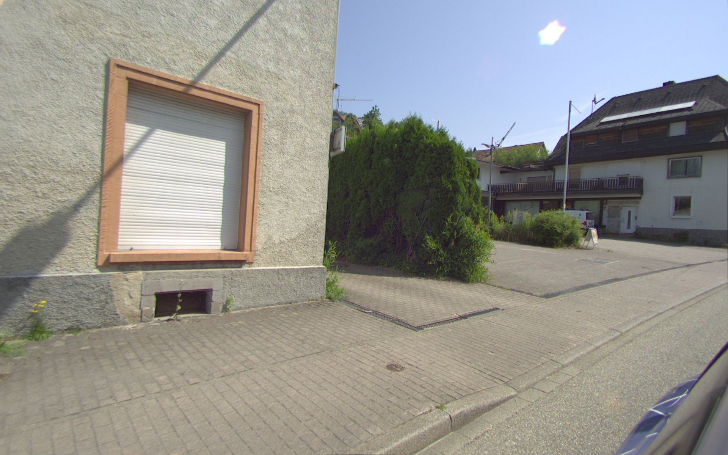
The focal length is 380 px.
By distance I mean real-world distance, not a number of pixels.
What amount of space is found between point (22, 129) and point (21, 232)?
993 mm

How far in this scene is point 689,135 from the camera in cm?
2694

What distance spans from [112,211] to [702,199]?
34.3 metres

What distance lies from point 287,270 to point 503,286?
15.4 feet

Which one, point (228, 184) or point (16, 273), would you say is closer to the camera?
point (16, 273)

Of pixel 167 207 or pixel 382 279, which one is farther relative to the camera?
pixel 382 279

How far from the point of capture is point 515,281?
8.50 meters

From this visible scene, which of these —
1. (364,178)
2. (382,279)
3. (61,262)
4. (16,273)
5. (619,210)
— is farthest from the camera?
(619,210)

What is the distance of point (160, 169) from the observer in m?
4.79

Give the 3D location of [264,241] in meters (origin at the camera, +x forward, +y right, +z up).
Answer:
(5.57, -1.40, -0.26)

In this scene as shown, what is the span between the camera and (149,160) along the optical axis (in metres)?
4.68

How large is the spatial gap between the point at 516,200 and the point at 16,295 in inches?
1552

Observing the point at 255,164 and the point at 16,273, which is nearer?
the point at 16,273

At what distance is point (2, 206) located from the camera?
366 cm

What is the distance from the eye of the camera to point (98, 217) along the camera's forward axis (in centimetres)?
420

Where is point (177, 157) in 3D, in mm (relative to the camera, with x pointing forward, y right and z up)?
(4908, -2367, 820)

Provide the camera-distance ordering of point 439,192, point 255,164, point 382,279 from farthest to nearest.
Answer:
1. point 439,192
2. point 382,279
3. point 255,164

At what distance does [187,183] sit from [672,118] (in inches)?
1374

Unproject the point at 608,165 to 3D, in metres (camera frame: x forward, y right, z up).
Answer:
(30.94, 20.50, 4.55)

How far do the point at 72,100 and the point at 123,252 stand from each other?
165cm

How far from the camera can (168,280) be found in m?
4.64

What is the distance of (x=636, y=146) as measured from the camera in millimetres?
29148

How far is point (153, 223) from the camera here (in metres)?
4.76
